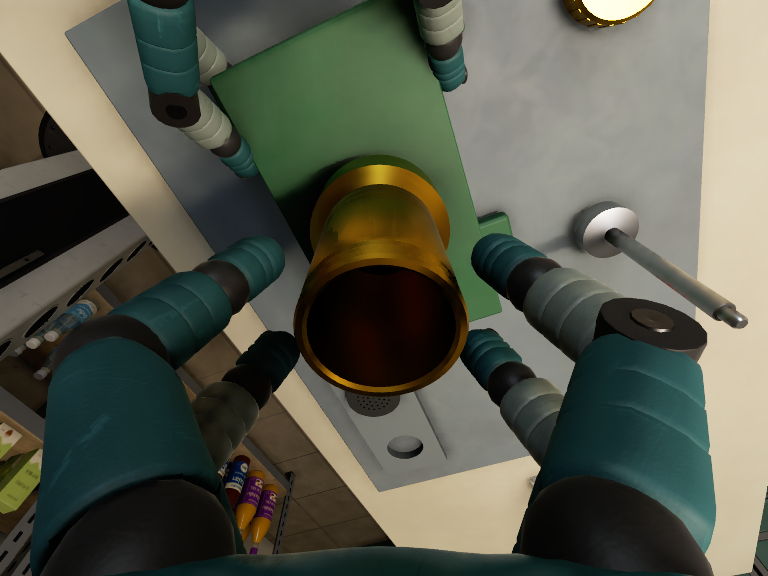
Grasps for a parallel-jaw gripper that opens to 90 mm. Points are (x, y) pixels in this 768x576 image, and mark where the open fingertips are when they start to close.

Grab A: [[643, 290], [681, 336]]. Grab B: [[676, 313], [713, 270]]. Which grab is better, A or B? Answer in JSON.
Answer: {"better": "B", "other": "slips"}

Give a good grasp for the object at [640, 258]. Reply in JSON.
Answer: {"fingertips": [[672, 314], [723, 270]]}

